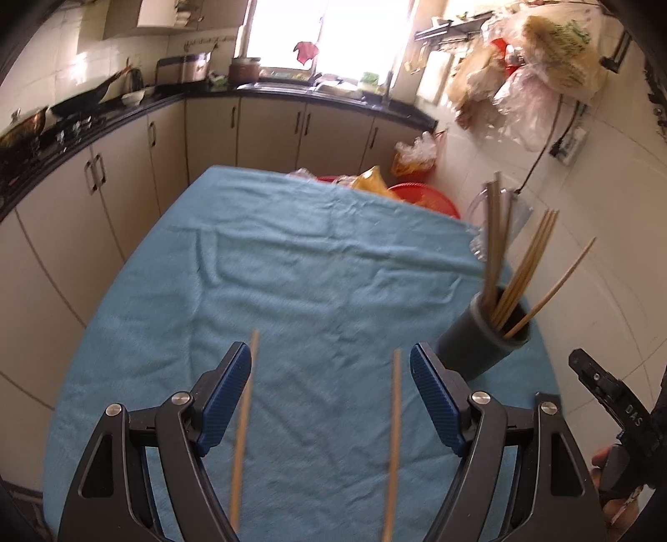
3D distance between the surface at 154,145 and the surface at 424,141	1333 millimeters
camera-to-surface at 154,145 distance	935 millimeters
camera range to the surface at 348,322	301 millimeters
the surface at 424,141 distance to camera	1033 millimeters
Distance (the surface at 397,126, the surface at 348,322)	1286 millimeters
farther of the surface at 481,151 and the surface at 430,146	the surface at 430,146
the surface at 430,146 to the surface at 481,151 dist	323 millimeters
